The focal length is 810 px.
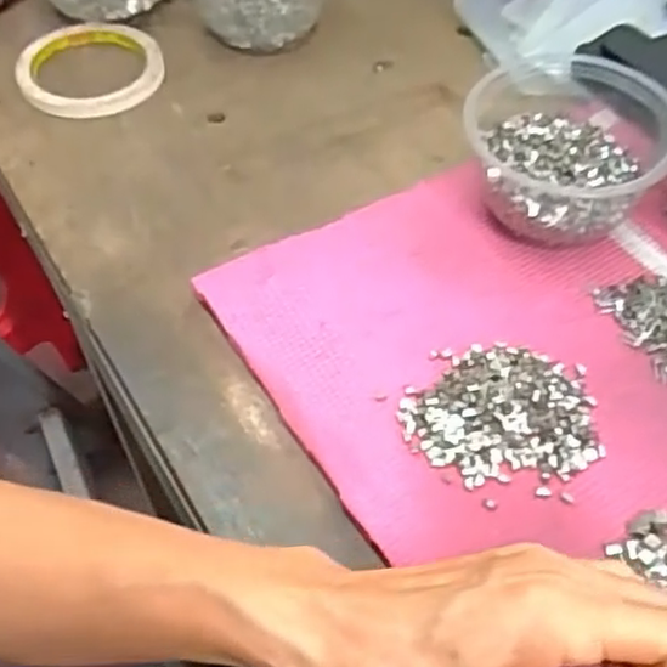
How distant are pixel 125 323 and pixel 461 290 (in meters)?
0.184

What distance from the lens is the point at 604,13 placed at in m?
0.611

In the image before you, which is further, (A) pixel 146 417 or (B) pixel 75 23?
(B) pixel 75 23

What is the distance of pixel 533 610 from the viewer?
0.794 ft

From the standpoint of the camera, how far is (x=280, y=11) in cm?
61.3

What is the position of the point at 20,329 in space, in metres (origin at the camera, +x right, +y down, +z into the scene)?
(-0.441, -0.003, 1.161)

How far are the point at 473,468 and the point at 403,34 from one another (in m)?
0.375

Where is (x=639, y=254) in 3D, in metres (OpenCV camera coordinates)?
(0.174, -0.044, 0.457)

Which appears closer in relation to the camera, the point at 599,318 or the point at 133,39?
the point at 599,318

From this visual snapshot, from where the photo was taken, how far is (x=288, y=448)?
0.393 m

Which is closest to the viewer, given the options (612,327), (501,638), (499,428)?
(501,638)

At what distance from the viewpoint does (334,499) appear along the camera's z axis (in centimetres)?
38.0

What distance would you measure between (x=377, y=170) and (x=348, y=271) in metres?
0.118

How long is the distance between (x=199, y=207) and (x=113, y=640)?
0.292 meters

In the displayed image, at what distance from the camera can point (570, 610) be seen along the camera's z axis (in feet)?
0.793

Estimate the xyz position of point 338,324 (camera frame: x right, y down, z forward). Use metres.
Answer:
(0.003, -0.004, 0.437)

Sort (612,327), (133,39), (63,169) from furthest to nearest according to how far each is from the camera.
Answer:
(133,39), (63,169), (612,327)

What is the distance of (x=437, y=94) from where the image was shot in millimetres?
587

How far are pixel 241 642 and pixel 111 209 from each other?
315mm

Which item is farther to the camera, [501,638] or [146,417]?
[146,417]

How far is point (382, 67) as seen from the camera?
58.7 centimetres

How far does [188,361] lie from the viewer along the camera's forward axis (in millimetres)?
424

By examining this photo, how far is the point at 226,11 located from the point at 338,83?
0.105 m
